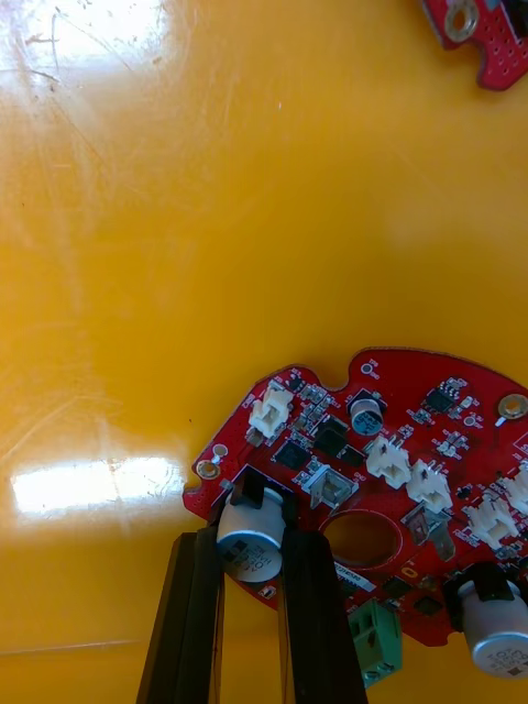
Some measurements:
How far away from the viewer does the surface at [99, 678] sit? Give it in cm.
12.5 centimeters
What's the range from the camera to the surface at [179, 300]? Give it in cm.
9.3 centimeters
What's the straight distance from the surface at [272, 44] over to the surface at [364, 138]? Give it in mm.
24 millimeters
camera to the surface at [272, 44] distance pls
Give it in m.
0.077 meters
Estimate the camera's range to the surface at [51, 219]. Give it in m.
0.086 meters
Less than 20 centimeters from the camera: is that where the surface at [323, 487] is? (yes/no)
Yes
